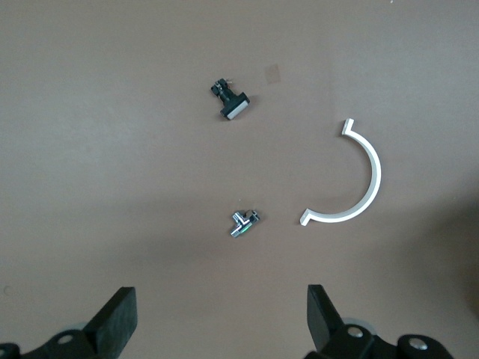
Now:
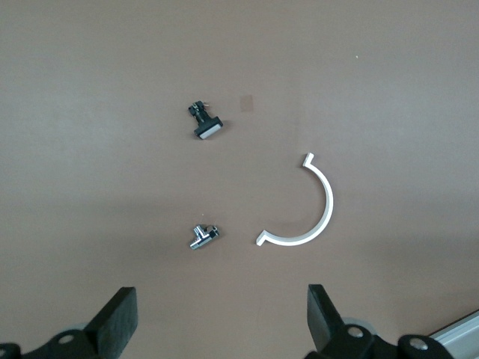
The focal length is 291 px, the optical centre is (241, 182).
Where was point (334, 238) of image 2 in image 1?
[385, 208]
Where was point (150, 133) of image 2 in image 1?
[174, 121]
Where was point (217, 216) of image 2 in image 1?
[255, 200]
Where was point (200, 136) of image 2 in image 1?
[228, 116]
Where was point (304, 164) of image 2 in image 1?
[344, 132]
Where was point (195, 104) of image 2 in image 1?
[218, 82]
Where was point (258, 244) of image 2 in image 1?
[303, 224]
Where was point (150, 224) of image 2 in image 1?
[186, 216]
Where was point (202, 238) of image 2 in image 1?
[242, 225]
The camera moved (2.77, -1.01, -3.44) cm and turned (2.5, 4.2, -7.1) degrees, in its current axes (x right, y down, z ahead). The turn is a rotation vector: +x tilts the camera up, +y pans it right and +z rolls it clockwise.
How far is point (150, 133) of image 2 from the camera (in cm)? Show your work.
Same point in image 1: (174, 121)
Lens distortion: small
Without the rotation = (174, 121) rotated by (-2.5, -4.2, 7.1) degrees = (159, 124)
Disparity in x = 159 - 150 = 9 px, too small to triangulate
Depth: about 53.8 cm
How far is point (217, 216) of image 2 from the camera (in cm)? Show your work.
Same point in image 1: (255, 200)
Lens distortion: small
Without the rotation = (255, 200) rotated by (-2.5, -4.2, 7.1) degrees = (231, 213)
Disparity in x = 231 - 217 = 14 px
Pixels from centre = 231 - 241 = -10 px
Depth = (focal length * move right - pixels from centre * move ahead) / disparity = (291 * 2.77 - (-10) * (-3.44)) / 14 = (806.07 - 34.4) / 14 = 771.67 / 14 = 55.1 cm
